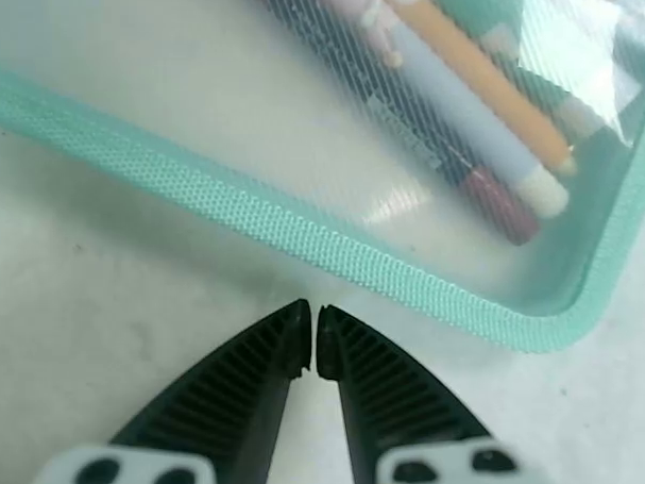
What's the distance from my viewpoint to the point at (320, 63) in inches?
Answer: 6.3 inches.
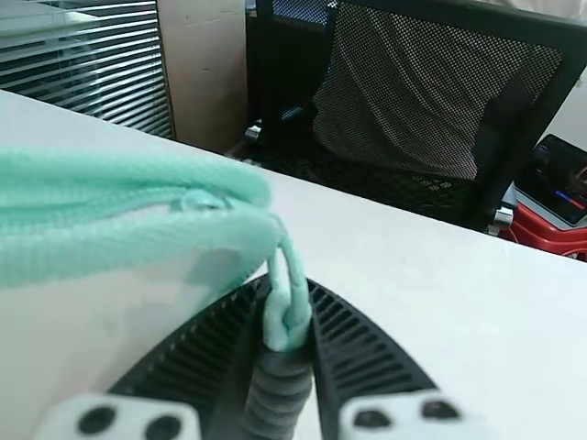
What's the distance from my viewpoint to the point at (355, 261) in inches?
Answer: 15.1 inches.
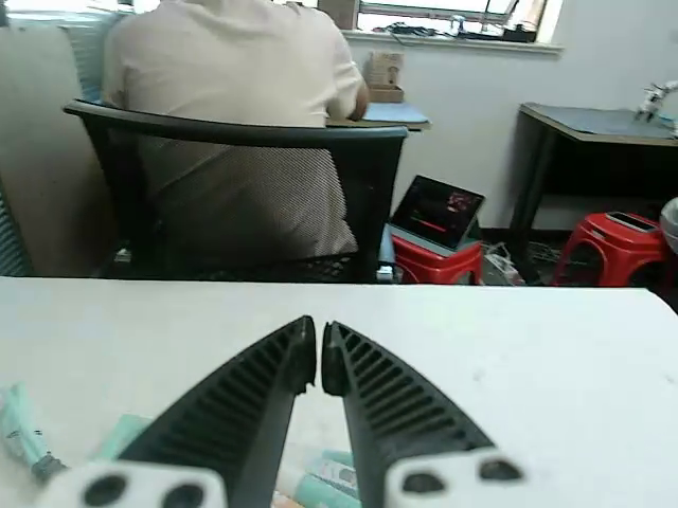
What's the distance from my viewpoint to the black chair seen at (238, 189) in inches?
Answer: 30.0 inches.
